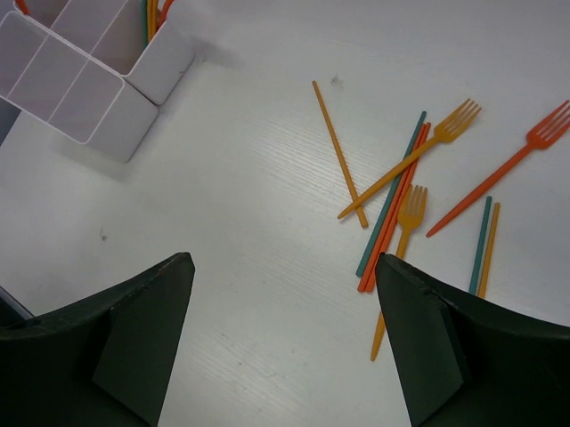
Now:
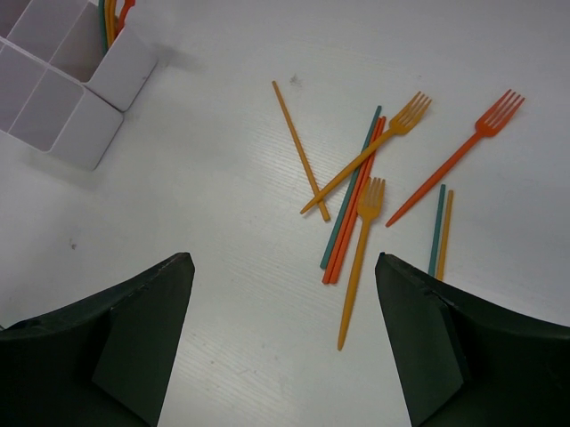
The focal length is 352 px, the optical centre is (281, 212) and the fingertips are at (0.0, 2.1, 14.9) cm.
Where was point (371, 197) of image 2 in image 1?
[413, 206]
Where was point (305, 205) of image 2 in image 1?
[343, 210]
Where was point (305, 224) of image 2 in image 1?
[342, 230]
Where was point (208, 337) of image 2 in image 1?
[237, 338]
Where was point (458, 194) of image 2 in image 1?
[505, 207]
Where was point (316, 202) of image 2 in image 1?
[354, 207]
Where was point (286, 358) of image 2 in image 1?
[316, 364]
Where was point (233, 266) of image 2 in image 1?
[265, 268]
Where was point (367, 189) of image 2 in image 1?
[408, 197]
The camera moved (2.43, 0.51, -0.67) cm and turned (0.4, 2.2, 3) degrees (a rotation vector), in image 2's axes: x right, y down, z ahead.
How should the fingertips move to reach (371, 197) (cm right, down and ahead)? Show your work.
Match in image 1: (413, 206)
Lens distortion: small
With the camera's turn undone = (413, 206) rotated by (-0.4, -2.2, -3) degrees = (397, 202)
Disparity in x = 397 − 371 = 26 px
Pixels from centre = 397 − 281 = 116 px
Depth = (focal length × move right − pixels from centre × move ahead) ÷ disparity = (352 × 2.43 − 116 × (-0.67)) ÷ 26 = (855.36 − (-77.72)) ÷ 26 = 933.08 ÷ 26 = 35.9 cm
Right of the camera = (x − centre x) × depth ÷ focal length = (371 − 281) × 35.9 ÷ 352 = 9.2 cm
Down from the camera = (y − centre y) × depth ÷ focal length = (197 − 212) × 35.9 ÷ 352 = -1.5 cm
From the fingertips = (right, down, depth) − fingertips = (9.2, -1.5, 35.9) − (0.0, 2.1, 14.9) = (9.2, -3.6, 21.0) cm
Would the fingertips close on that exact spot? no
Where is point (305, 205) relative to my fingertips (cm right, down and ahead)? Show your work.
Match in image 1: (343, 210)
Lens distortion: small
With the camera's turn undone = (343, 210) rotated by (-0.4, -2.2, -3) degrees = (329, 210)
Disparity in x = 329 − 305 = 24 px
Pixels from centre = 329 − 281 = 48 px
Depth = (focal length × move right − pixels from centre × move ahead) ÷ disparity = (352 × 2.43 − 48 × (-0.67)) ÷ 24 = (855.36 − (-32.16)) ÷ 24 = 887.52 ÷ 24 = 37.0 cm
Right of the camera = (x − centre x) × depth ÷ focal length = (305 − 281) × 37.0 ÷ 352 = 2.5 cm
Down from the camera = (y − centre y) × depth ÷ focal length = (205 − 212) × 37.0 ÷ 352 = -0.7 cm
From the fingertips = (right, down, depth) − fingertips = (2.5, -0.7, 37.0) − (0.0, 2.1, 14.9) = (2.5, -2.8, 22.1) cm
Would the fingertips close on that exact spot? no
